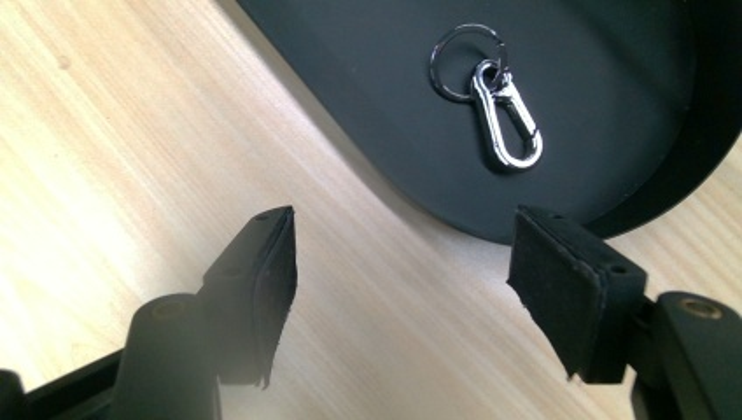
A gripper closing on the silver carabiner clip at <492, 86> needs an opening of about 20 millimeters.
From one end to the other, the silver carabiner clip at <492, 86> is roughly 48 millimeters.
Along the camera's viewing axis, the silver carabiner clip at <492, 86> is 161 millimeters out.
